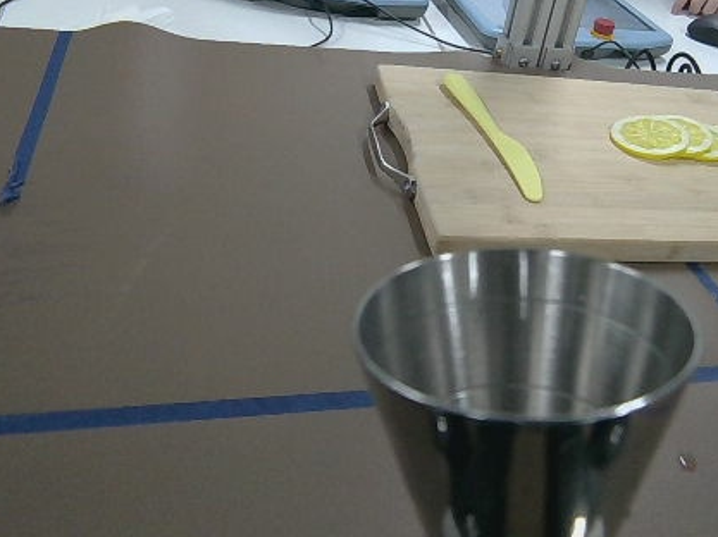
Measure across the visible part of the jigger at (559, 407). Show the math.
Real size ≈ 4.1 cm
Opposite edges: (377, 407), (674, 407)
Size in the image = 674 - 377 = 297 px
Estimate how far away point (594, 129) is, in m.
0.617
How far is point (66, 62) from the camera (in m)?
0.592
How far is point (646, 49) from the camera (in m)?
1.107
